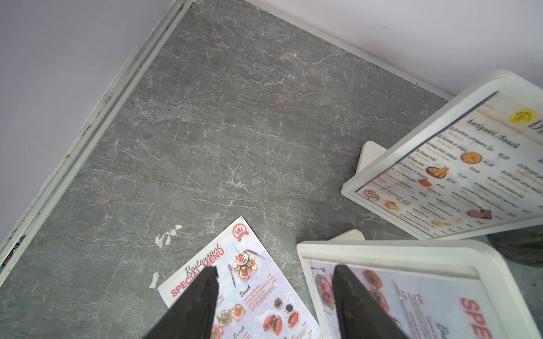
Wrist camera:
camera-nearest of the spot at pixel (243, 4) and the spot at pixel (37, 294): The spot at pixel (37, 294)
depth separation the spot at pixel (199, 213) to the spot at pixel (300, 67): 7.9 cm
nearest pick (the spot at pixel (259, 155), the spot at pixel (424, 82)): The spot at pixel (259, 155)
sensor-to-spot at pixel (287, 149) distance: 33.7 cm
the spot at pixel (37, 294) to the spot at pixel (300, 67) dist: 49.5 cm
